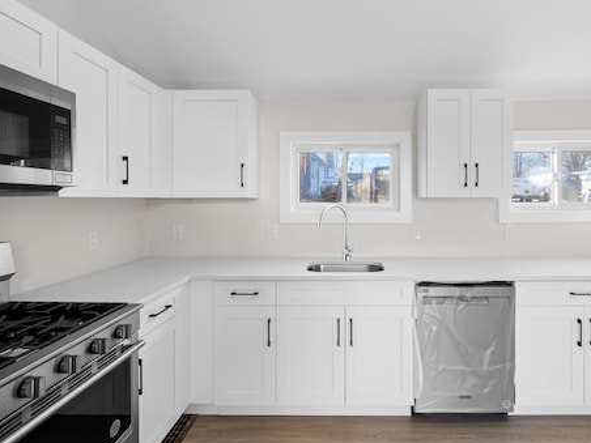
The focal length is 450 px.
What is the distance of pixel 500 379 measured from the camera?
8.40 feet

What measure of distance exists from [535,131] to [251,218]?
2.26 m

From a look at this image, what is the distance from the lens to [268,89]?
328 cm

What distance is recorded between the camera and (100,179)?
90.6 inches

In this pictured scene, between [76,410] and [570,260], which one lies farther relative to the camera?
[570,260]

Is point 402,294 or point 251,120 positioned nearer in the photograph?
point 402,294

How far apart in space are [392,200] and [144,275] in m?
1.83

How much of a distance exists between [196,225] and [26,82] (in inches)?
76.5

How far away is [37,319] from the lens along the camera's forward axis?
180cm

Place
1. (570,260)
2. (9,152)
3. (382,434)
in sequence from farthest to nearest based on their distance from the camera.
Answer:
(570,260) > (382,434) > (9,152)

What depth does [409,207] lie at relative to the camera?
331 centimetres

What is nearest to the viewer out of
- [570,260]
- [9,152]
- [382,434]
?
[9,152]

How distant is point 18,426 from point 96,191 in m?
1.18

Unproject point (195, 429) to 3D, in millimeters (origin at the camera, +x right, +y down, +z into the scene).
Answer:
(-559, 1183, 2679)

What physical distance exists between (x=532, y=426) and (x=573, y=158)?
2012 mm

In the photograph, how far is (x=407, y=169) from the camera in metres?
3.30

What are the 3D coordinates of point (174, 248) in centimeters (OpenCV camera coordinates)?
(-91, 21, 355)

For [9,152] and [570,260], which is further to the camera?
[570,260]

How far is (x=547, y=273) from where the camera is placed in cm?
253

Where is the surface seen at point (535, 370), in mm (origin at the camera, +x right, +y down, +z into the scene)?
(1415, 879, 2539)

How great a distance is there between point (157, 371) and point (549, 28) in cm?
296

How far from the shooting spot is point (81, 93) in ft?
6.99

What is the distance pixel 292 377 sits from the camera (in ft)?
8.86
